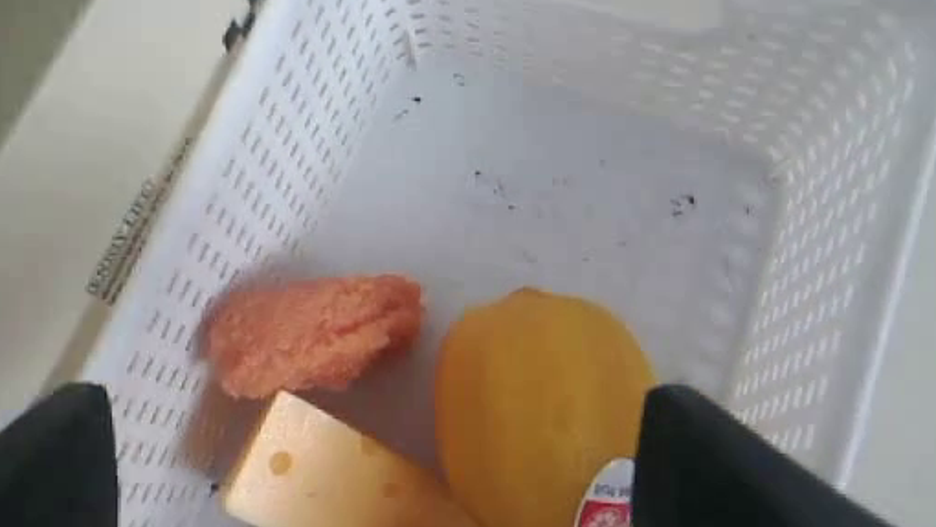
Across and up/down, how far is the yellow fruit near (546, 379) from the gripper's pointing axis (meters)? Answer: right: 0.042 metres; down: 0.041 metres
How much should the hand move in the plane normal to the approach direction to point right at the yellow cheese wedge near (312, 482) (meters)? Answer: left: 0.013 metres; down: 0.074 metres
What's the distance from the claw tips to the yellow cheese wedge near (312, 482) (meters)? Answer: roughly 0.115 metres
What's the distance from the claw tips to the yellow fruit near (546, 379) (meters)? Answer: roughly 0.100 metres
